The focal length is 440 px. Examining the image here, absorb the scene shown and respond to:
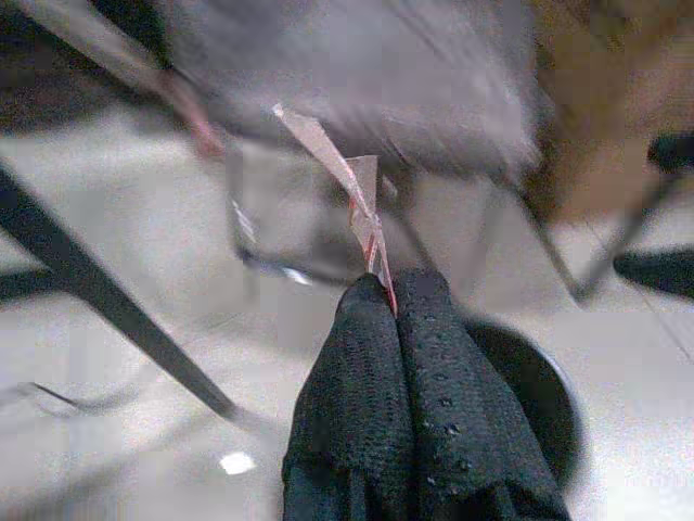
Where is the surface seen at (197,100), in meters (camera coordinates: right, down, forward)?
(-0.202, -0.215, 0.583)

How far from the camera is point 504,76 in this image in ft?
1.909

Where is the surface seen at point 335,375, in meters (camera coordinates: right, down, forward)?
(-0.002, 0.016, 0.064)

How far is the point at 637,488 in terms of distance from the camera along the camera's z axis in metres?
0.702

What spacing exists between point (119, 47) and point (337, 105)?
2.010ft

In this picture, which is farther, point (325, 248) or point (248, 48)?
point (325, 248)

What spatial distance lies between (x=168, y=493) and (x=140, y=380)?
0.200 m

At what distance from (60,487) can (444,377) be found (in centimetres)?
86.8

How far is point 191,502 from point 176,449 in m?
0.085

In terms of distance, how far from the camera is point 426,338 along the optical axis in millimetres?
69

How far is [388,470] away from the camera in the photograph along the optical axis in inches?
2.15

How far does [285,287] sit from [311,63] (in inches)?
17.01

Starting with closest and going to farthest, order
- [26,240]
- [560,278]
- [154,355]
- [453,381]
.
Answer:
[453,381]
[26,240]
[154,355]
[560,278]

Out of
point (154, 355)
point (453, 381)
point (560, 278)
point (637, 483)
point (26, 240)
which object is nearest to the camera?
point (453, 381)

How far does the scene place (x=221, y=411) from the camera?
2.438 feet

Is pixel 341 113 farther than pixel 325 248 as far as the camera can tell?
No

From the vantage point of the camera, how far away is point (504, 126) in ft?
1.746

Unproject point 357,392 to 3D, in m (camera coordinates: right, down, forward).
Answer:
(0.001, 0.018, 0.061)

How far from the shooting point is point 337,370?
64 millimetres

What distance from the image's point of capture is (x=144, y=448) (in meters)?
0.731

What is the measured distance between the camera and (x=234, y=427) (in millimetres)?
748

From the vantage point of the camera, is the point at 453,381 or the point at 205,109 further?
the point at 205,109

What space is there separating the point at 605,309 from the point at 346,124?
0.643 metres
